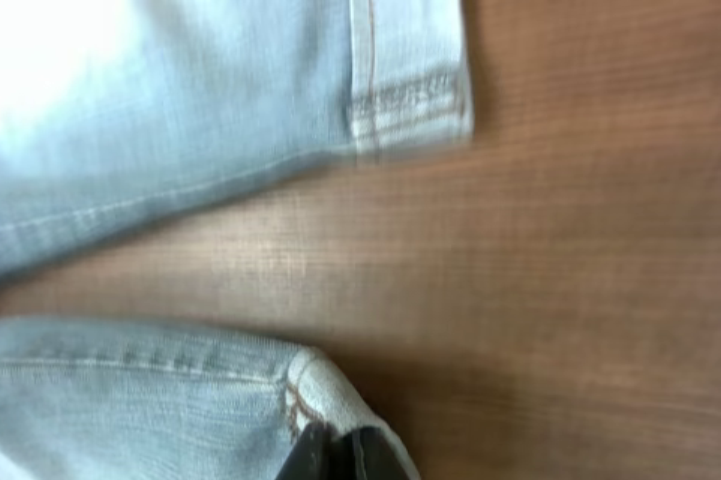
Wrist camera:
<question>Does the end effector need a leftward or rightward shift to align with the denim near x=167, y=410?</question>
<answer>left</answer>
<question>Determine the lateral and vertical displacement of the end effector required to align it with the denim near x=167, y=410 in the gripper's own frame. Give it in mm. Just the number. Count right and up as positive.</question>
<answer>[-62, -41]</answer>
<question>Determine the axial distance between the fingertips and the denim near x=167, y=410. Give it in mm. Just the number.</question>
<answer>57</answer>
